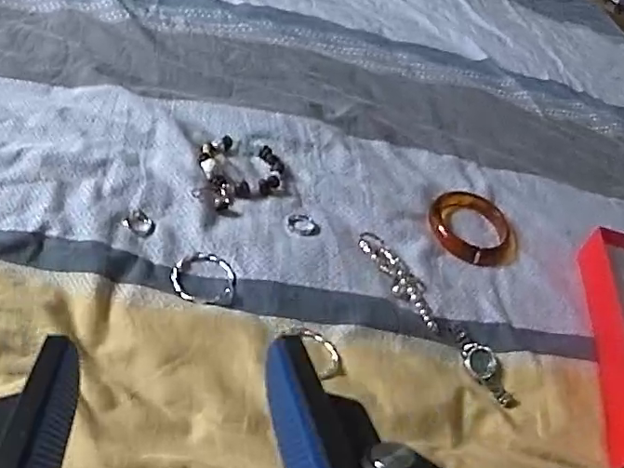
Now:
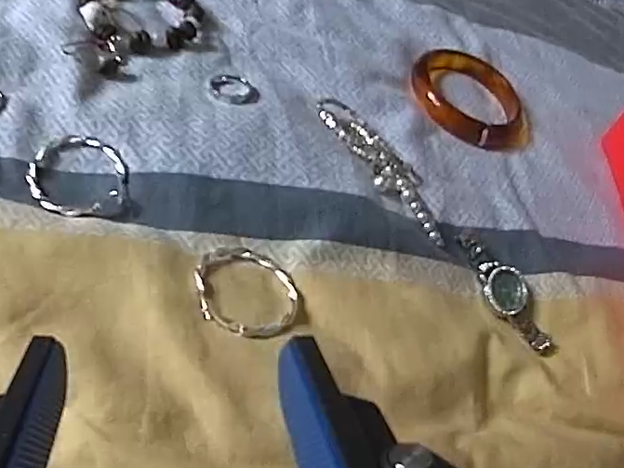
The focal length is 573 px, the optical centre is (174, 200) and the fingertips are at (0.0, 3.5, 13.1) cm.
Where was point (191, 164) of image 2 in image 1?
[275, 274]
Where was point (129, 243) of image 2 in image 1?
[237, 321]
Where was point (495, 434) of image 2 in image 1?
[465, 453]
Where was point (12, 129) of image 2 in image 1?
[160, 245]
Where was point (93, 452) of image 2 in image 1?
[214, 437]
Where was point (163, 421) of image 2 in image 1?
[255, 422]
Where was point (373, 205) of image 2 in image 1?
[390, 304]
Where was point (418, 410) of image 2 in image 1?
[410, 433]
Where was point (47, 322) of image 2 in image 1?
[188, 364]
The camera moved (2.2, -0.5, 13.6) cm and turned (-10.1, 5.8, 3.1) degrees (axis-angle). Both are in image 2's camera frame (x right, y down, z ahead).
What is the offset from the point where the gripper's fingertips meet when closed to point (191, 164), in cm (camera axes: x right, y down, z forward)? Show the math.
Same point in image 1: (275, 274)
Lens distortion: too large to triangulate
Depth ≈ 23.5 cm
Right of the camera = (x - centre x) * depth / focal length = (191 - 174) * 23.5 / 573 = 0.7 cm
Down from the camera = (y - centre y) * depth / focal length = (164 - 200) * 23.5 / 573 = -1.5 cm
From the fingertips = (right, down, depth) - fingertips = (0.7, -1.5, 23.5) - (0.0, 3.5, 13.1) = (0.7, -5.0, 10.4) cm
If I closed now, would that point be between the fingertips? no
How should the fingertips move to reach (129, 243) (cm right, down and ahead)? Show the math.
Same point in image 1: (237, 321)
Lens distortion: small
With the camera's turn undone = (237, 321) rotated by (10.1, -5.8, -3.1) degrees = (182, 216)
Parallax in x = 182 - 129 = 53 px
Pixels from centre = 182 - 174 = 8 px
Depth = (focal length * move right - pixels from centre * move ahead) / parallax = (573 * 2.2 - 8 * 13.6) / 53 = (1260.6 - 108.8) / 53 = 1151.8 / 53 = 21.7 cm
Right of the camera = (x - centre x) * depth / focal length = (129 - 174) * 21.7 / 573 = -1.7 cm
Down from the camera = (y - centre y) * depth / focal length = (243 - 200) * 21.7 / 573 = 1.6 cm
From the fingertips = (right, down, depth) - fingertips = (-1.7, 1.6, 21.7) - (0.0, 3.5, 13.1) = (-1.7, -1.9, 8.6) cm
If I closed now, would that point be between the fingertips? no
